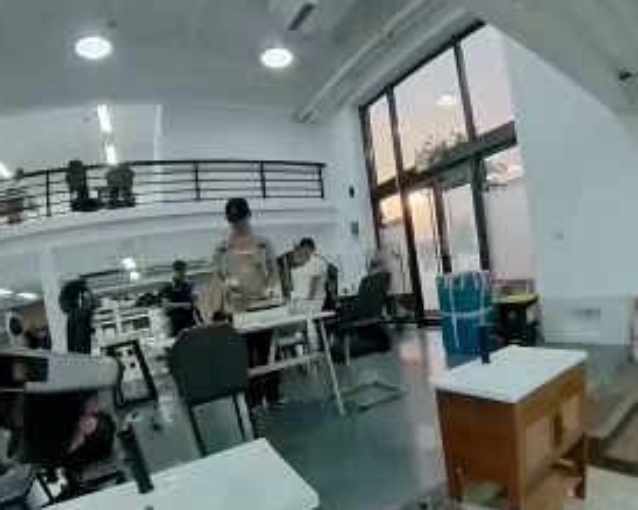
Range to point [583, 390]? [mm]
1131
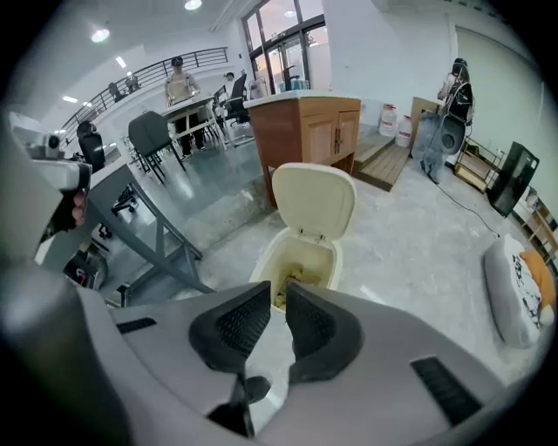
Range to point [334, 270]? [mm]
316
